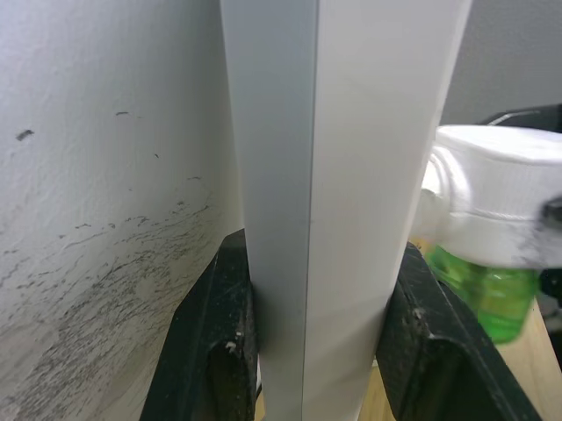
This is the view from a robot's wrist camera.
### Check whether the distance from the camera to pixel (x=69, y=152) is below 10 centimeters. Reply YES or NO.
YES

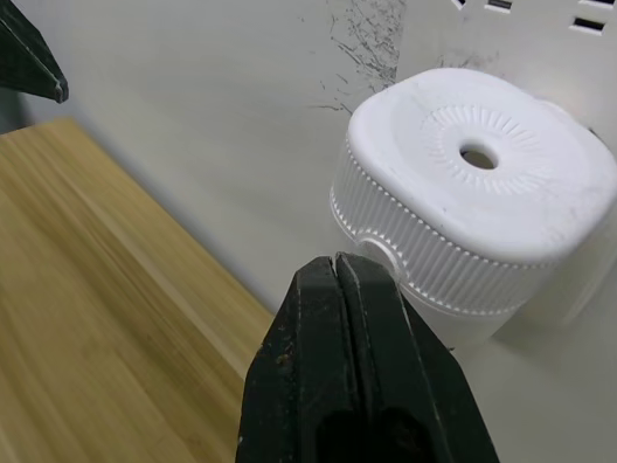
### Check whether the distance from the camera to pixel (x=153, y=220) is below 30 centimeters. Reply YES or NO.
NO

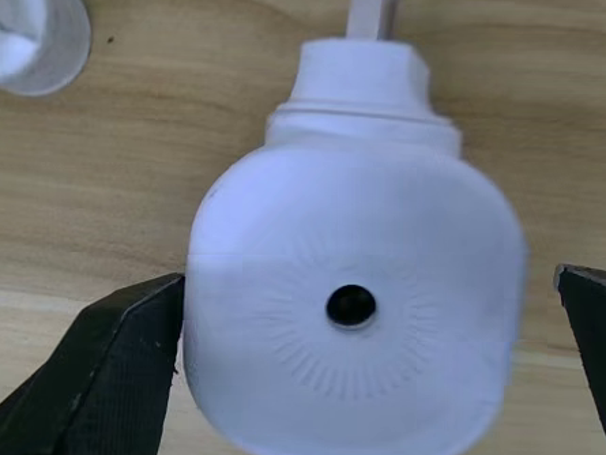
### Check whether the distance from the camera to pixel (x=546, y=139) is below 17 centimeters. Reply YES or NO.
YES

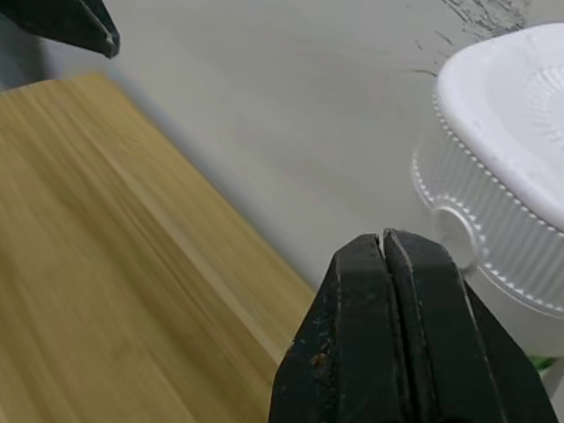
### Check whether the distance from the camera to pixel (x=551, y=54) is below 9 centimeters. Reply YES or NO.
NO

